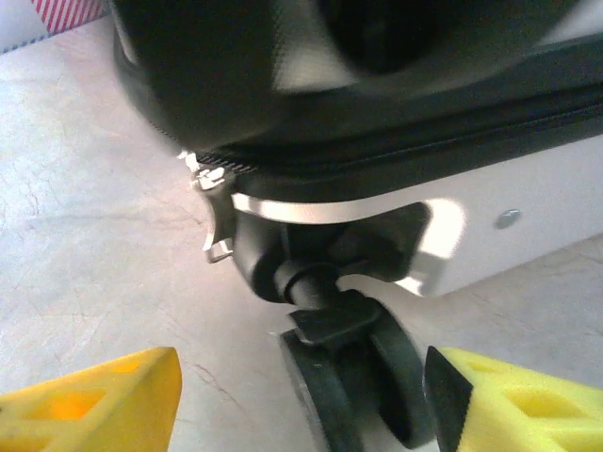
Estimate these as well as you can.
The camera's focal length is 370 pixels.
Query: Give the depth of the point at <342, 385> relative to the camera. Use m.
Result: around 0.124 m
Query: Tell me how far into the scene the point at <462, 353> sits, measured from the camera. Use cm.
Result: around 8.4 cm
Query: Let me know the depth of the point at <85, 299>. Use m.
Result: around 0.213 m
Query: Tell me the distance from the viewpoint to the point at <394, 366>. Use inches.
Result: around 4.7 in
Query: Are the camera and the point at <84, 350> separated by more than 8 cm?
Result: yes
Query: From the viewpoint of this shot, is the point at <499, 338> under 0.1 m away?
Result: no
